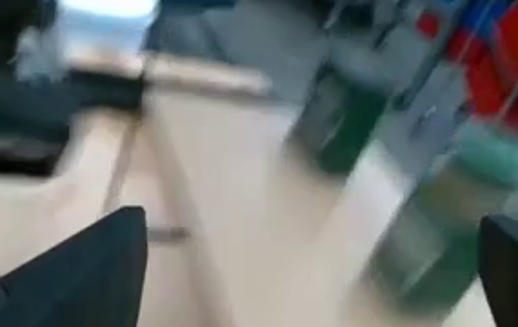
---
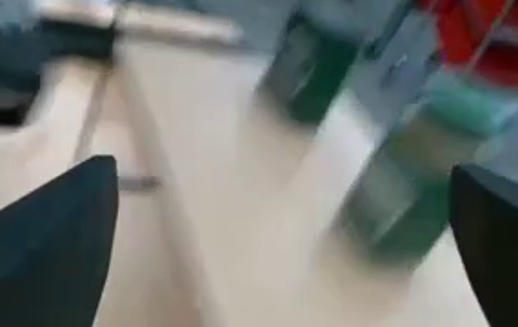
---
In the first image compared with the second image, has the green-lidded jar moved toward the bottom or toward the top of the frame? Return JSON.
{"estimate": "toward the bottom"}
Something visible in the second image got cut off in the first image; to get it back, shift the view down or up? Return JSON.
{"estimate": "down"}
